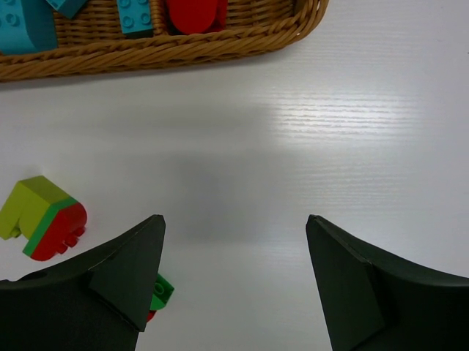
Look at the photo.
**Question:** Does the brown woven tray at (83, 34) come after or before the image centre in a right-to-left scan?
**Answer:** after

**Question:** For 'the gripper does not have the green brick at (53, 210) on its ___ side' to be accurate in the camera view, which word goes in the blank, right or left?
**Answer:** right

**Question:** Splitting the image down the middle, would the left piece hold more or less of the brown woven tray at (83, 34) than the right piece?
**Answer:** more

